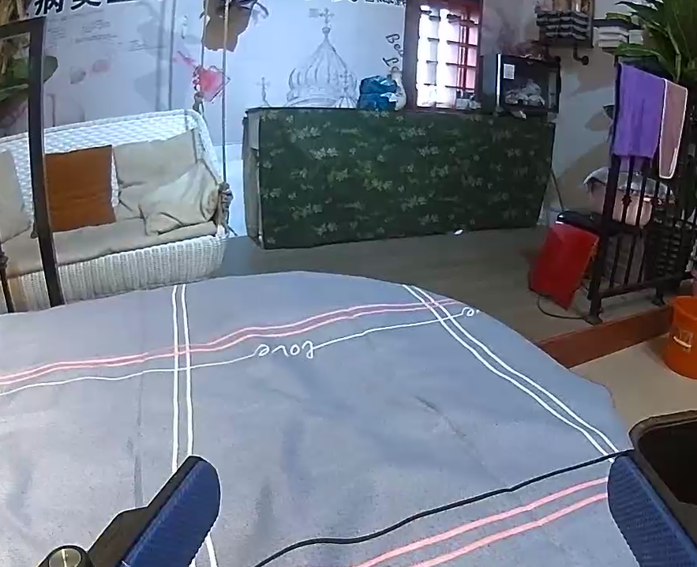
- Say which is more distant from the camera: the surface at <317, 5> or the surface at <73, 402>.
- the surface at <317, 5>
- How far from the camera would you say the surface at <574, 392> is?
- 0.39 m
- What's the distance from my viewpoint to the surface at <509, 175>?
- 2.84 m
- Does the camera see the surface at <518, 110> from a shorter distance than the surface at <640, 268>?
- no
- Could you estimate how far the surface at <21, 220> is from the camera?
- 1.63 m
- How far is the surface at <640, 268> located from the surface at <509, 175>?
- 1.29 m
